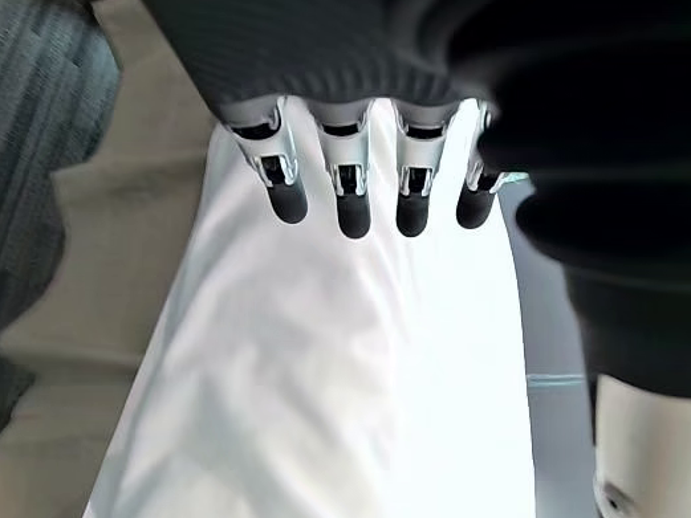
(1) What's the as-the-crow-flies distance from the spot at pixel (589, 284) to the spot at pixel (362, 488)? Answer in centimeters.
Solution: Close to 22.9 centimeters.
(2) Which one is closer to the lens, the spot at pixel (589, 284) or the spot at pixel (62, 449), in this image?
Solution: the spot at pixel (589, 284)
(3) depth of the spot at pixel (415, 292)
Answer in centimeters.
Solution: Approximately 31.7 centimeters.
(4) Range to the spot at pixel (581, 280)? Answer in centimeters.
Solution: The spot at pixel (581, 280) sits about 6.0 centimeters away.
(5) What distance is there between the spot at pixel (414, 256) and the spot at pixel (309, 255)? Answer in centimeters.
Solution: roughly 8.6 centimeters
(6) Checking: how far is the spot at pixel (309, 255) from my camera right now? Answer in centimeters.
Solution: 29.6 centimeters, roughly.
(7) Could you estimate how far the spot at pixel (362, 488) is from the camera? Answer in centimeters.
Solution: Its depth is about 24.1 centimeters.
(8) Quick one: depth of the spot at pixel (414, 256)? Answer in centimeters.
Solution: Depth: 32.7 centimeters.
